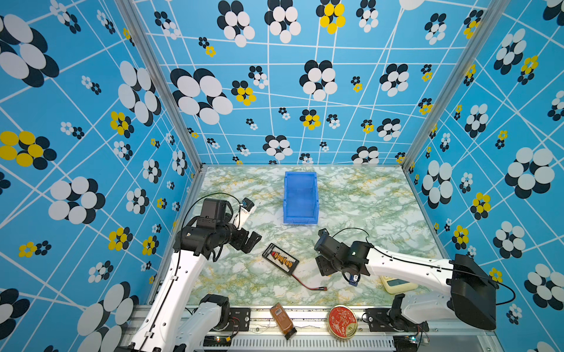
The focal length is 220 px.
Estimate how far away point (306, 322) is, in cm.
76.4
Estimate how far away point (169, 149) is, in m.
1.00
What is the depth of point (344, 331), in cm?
69.5
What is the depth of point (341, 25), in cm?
76.3
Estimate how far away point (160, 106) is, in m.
0.92
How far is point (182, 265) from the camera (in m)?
0.46
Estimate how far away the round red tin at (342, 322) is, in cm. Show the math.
Opposite edges: (326, 322), (358, 322)
Actual size ≈ 10.6 cm
Size in pixels = 358 - 326 = 32 px
Depth = focal length · actual size / size in pixels = 220 · 10.6 / 32 = 72.9 cm
